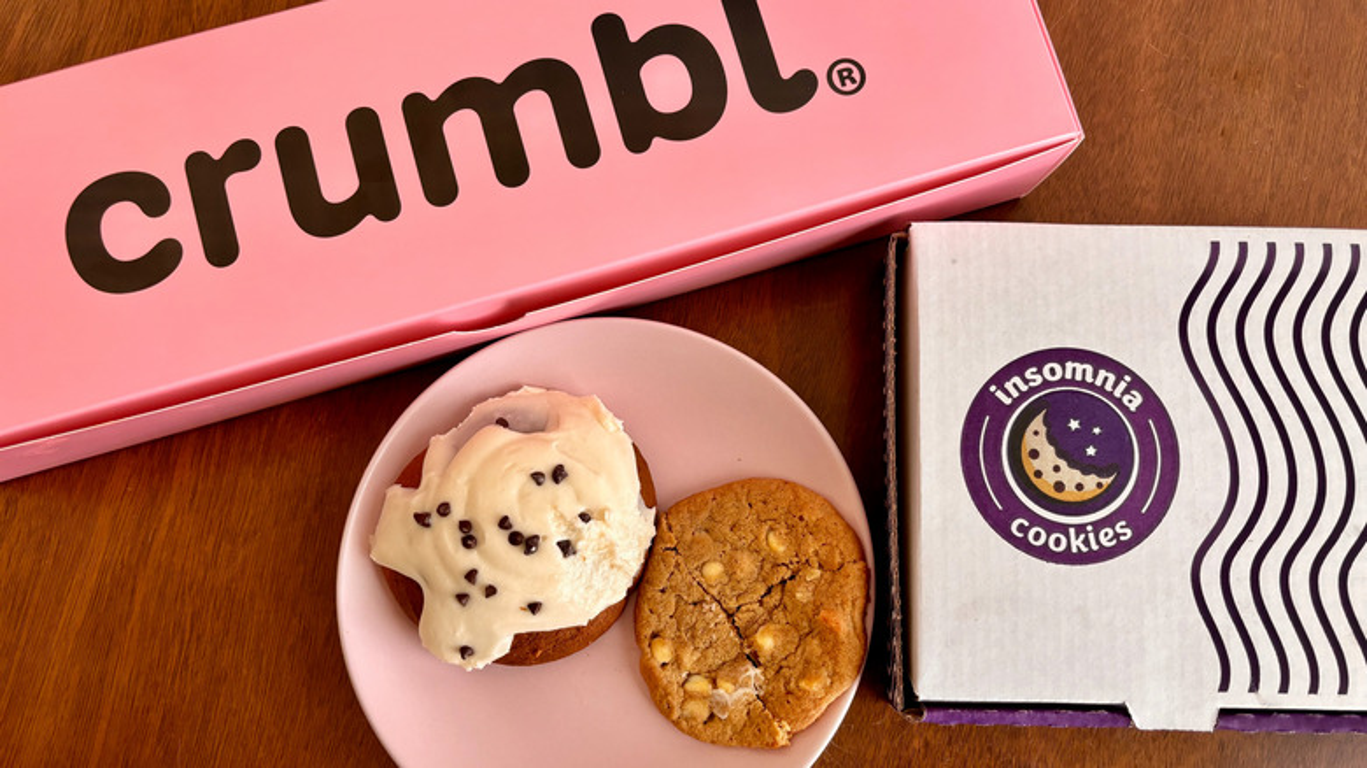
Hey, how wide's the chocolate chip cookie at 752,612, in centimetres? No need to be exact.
Approximately 7 centimetres.
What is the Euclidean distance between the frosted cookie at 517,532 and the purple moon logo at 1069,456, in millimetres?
I get 171 millimetres.
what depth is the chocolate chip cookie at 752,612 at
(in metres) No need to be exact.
Looks like 0.39 metres.
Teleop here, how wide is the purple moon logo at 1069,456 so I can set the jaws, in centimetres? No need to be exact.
It's about 6 centimetres across.
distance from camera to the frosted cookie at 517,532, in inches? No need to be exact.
Roughly 15 inches from the viewpoint.
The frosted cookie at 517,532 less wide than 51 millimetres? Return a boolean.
false
